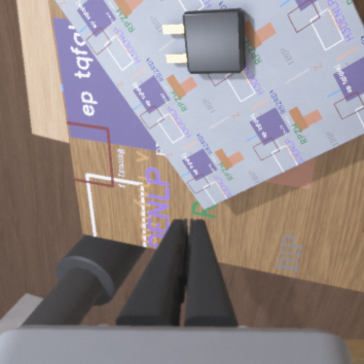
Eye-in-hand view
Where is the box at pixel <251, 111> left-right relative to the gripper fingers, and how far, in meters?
right 0.039m
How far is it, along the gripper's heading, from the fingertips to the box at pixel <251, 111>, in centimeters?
19.8cm
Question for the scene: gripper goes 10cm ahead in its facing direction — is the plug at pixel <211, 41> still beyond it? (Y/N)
Y
